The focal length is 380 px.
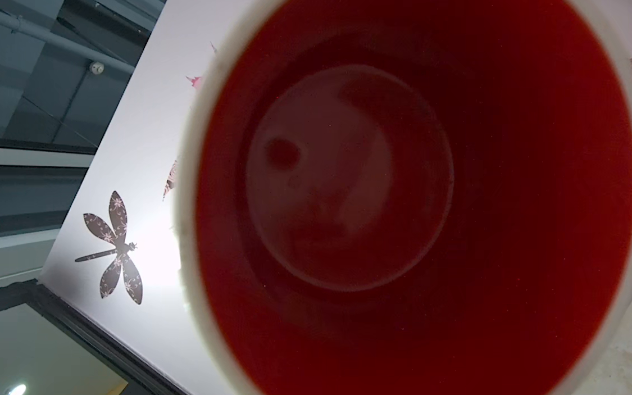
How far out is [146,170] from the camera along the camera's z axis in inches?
30.20

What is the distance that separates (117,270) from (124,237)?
6.3 cm

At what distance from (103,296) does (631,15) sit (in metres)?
1.058

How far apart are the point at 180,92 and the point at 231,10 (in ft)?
0.553

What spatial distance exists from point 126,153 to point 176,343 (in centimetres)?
35.4

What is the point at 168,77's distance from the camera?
2.438ft

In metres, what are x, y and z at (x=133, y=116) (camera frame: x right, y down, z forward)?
(-0.339, -0.145, 0.767)

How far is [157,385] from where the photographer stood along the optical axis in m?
0.766

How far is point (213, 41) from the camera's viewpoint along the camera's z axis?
71.6 cm

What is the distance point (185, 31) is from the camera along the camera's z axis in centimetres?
72.9

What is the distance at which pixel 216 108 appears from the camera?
60mm

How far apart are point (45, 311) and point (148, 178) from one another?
318 mm

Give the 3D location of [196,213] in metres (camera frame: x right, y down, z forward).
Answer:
(-0.018, 0.002, 0.061)

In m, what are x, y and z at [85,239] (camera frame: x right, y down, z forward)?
(-0.449, 0.078, 0.812)

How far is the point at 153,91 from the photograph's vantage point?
754 mm

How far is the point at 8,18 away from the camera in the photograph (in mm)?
1854

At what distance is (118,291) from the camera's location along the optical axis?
798 mm
